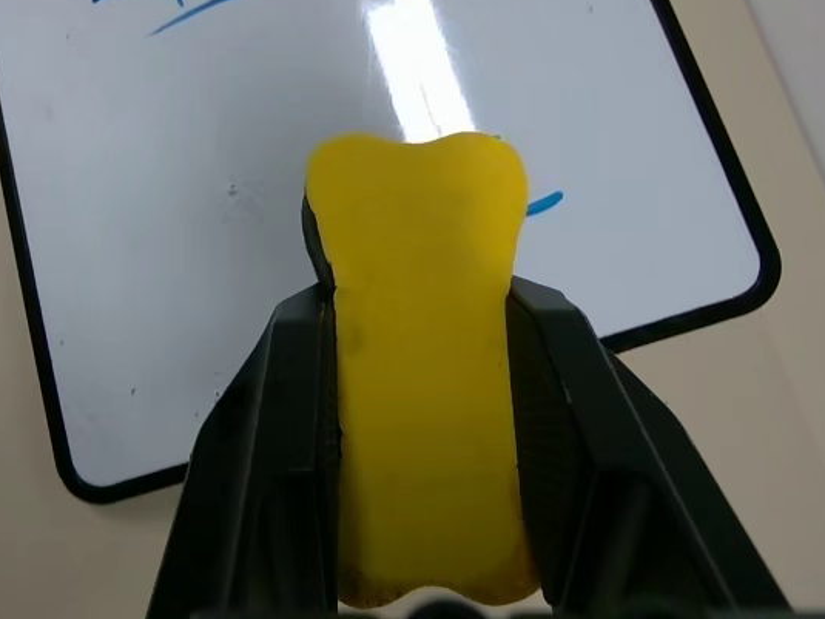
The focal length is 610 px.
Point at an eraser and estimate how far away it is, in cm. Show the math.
Position in the image: (421, 340)
Edge pixels: (415, 144), (427, 583)
Apparent size = sqrt((427 - 415)^2 + (583 - 144)^2) = 439 px
Actual size ≈ 6.2 cm
Depth = focal length * actual size / apparent size = 610 * 6.2 / 439 = 8.6 cm
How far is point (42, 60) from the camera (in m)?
0.210
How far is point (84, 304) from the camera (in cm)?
19.7
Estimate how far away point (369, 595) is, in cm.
7.5
